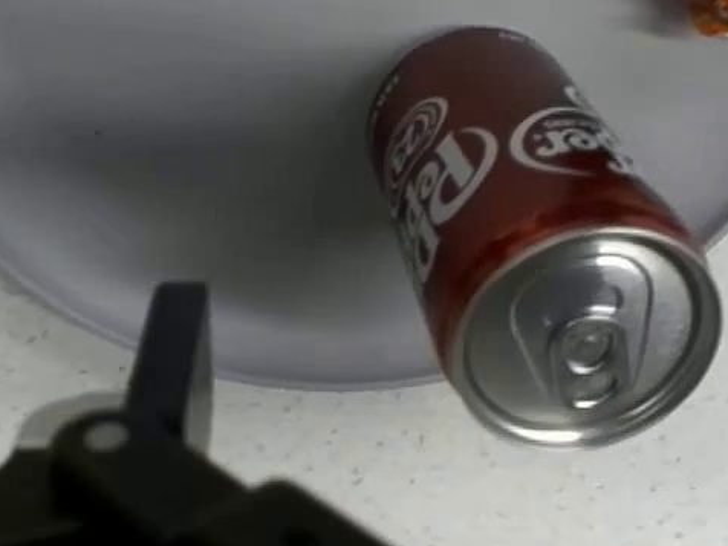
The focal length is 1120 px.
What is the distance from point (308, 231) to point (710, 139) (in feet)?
0.38

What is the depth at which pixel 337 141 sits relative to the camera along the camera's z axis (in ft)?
1.01

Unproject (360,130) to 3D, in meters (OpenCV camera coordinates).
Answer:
(-0.001, -0.040, 0.307)

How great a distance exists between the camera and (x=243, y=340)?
13.06 inches

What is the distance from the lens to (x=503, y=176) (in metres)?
0.23

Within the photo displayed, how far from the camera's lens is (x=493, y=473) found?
380 millimetres

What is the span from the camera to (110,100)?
0.29 m

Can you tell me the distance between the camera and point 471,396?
0.23 metres

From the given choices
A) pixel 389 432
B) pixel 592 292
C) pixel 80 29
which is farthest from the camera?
pixel 389 432

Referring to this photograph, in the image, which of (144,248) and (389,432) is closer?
(144,248)

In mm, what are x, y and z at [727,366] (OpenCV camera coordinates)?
(117, 29, 371)

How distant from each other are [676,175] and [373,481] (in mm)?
140

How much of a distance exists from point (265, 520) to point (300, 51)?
215 millimetres

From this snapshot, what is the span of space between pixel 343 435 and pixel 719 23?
0.559 ft

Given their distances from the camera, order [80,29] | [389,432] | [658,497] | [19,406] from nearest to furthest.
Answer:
1. [80,29]
2. [19,406]
3. [389,432]
4. [658,497]

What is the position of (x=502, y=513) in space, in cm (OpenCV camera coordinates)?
(4.7, 8.1, 39.0)

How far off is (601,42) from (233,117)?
102 mm

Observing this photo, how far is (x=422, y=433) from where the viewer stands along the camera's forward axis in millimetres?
368

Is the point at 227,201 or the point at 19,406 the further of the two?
the point at 19,406

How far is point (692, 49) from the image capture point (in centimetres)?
30.7

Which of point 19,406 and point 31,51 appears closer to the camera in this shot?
point 31,51

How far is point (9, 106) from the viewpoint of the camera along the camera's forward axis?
0.945 ft

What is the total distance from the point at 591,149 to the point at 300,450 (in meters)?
0.17
